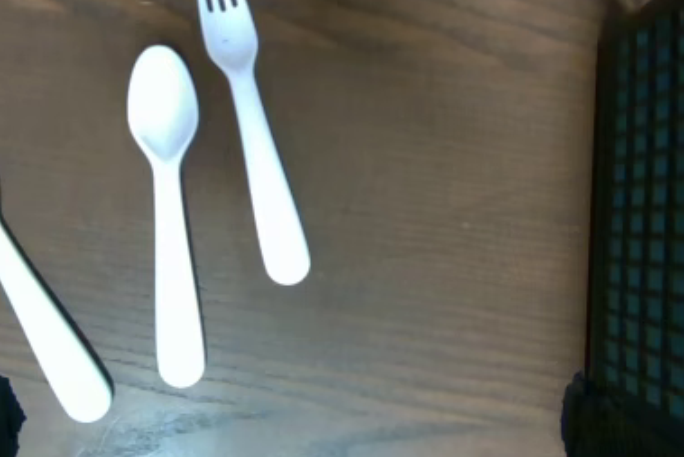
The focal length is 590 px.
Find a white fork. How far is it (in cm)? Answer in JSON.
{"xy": [226, 17], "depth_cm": 28.6}
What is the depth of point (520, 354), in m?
0.295
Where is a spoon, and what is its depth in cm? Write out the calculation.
Pixel: (161, 91)
Endpoints: (161, 45), (171, 383)
Size in pixels = sqrt((171 - 161)^2 + (383 - 45)^2) = 338 px
Actual size: about 16.0 cm
Depth = focal length * actual size / size in pixels = 590 * 16.0 / 338 = 27.9 cm
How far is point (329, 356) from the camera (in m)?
0.287
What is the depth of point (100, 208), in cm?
28.1
